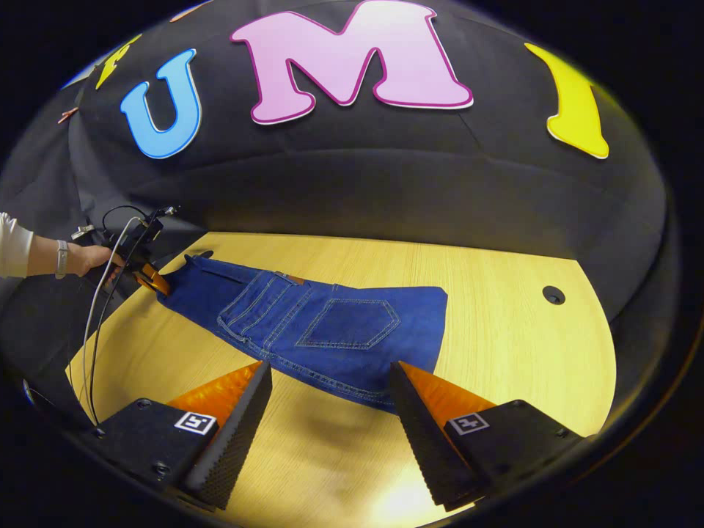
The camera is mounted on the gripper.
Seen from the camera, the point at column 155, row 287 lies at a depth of 392mm.
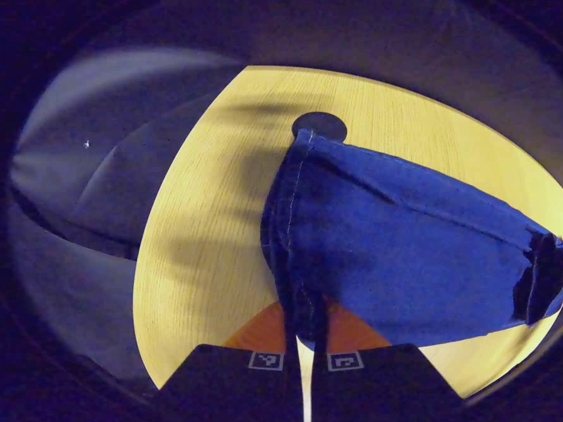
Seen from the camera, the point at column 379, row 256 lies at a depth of 141mm.
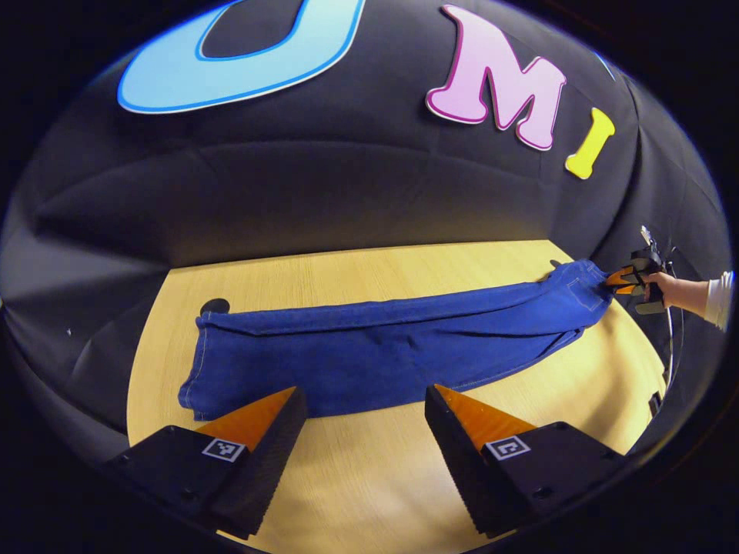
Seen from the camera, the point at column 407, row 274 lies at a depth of 448mm.
